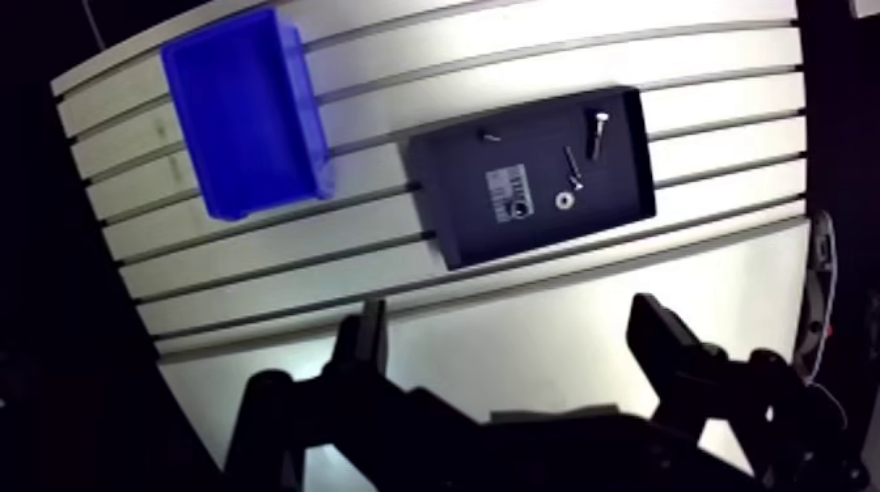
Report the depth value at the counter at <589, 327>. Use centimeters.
51.4
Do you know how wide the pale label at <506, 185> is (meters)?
0.038
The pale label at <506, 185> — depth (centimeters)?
45.6
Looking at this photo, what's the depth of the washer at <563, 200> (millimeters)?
462
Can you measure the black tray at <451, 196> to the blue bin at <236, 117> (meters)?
0.214
